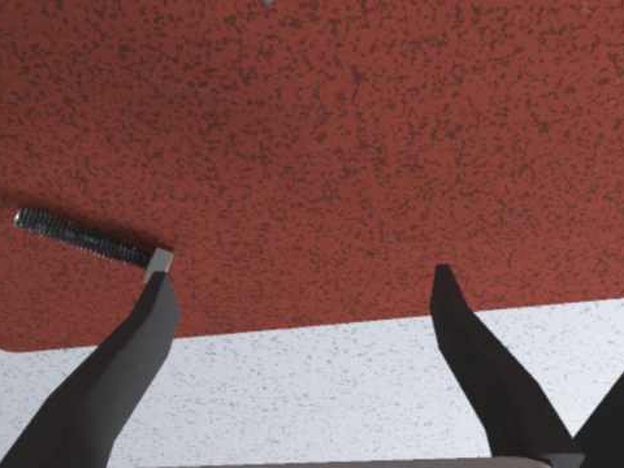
what is distance of the bolt seen at (94, 241) to the camera
No need to be exact.
about 0.19 m
Which is nearer in depth, the surface at (306, 342) or the surface at (414, 38)?
the surface at (414, 38)
Tell me the distance from the viewpoint to the surface at (337, 228). No need to be exact.
about 0.19 m
need distance the bolt seen at (94, 241) to the surface at (354, 13)
No need to be exact.
about 0.13 m
Tell me which of the surface at (354, 13) and the surface at (542, 233) sits nearer to the lens.
the surface at (354, 13)
How far apart, point to point, are the surface at (572, 315) and the surface at (542, 233)? No need to be exact.
about 0.06 m
